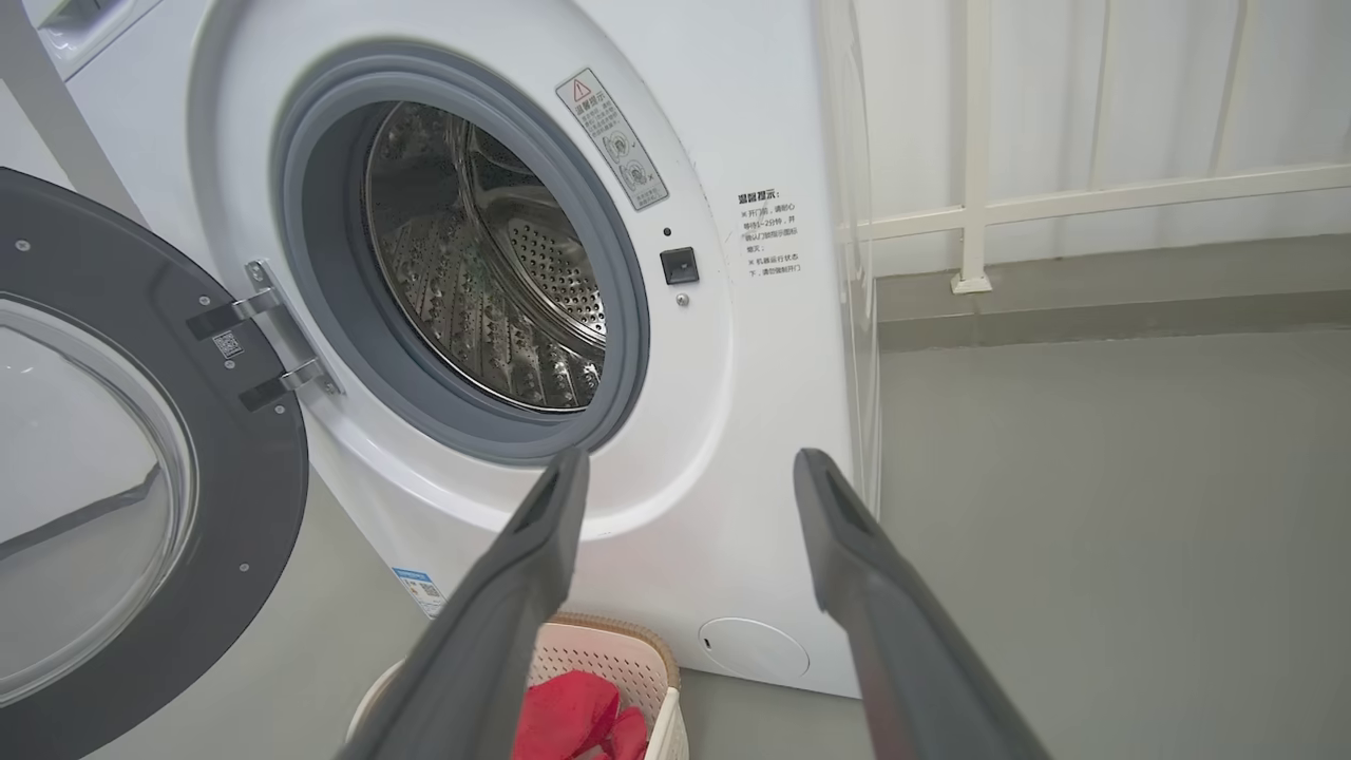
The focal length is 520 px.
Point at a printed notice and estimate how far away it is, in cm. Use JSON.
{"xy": [584, 96], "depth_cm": 27.8}
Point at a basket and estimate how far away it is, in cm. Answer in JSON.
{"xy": [616, 650], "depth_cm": 46.8}
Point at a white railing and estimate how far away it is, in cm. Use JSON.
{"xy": [968, 217], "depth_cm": 92.2}
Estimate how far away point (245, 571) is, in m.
0.43
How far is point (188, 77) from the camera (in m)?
0.33
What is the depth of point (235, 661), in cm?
71.0
